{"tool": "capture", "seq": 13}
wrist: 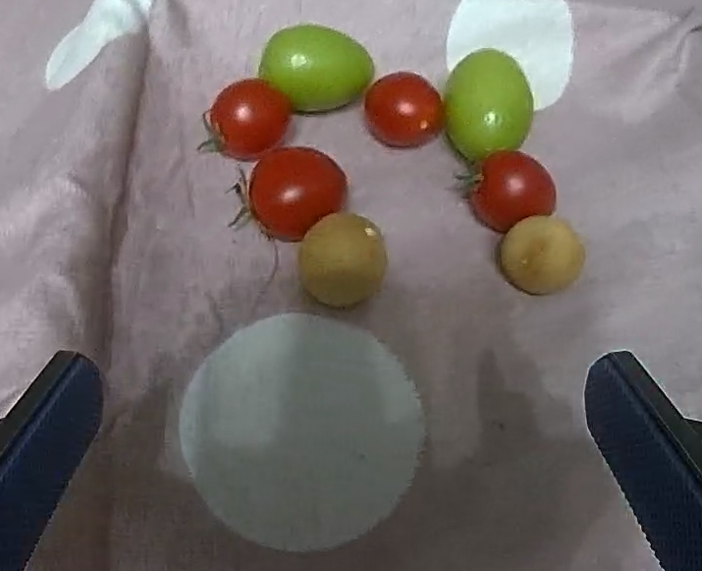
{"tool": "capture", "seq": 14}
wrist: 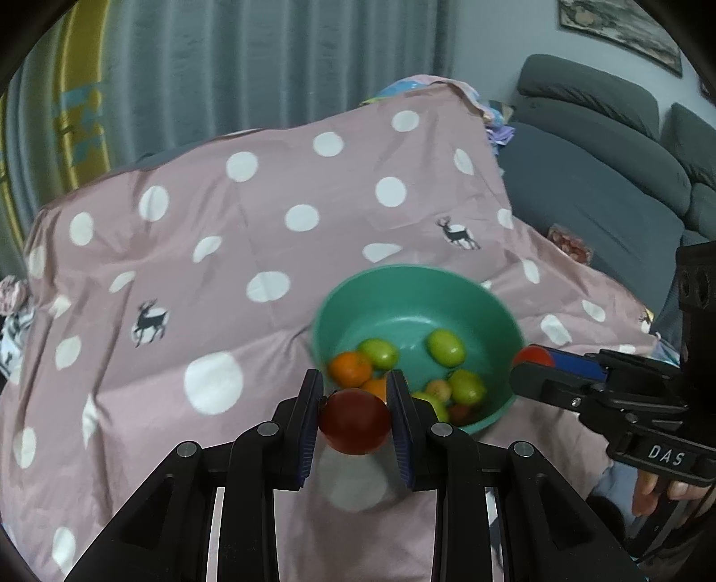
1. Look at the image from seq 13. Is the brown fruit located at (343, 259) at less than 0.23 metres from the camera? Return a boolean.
true
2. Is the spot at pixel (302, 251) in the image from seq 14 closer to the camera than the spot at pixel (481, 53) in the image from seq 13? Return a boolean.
false
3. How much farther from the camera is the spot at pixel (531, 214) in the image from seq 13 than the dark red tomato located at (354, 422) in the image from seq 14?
0.104 metres
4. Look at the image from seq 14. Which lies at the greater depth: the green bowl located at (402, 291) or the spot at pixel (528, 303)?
the spot at pixel (528, 303)
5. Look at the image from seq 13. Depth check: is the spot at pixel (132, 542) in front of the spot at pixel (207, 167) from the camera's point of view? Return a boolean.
true
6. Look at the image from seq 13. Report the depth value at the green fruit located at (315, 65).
~0.210 metres
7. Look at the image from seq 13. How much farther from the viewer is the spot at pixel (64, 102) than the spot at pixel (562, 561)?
~0.037 metres
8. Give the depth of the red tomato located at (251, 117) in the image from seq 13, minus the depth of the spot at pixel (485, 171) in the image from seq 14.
-0.362 metres
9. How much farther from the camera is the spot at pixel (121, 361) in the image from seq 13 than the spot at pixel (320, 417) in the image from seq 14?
0.059 metres
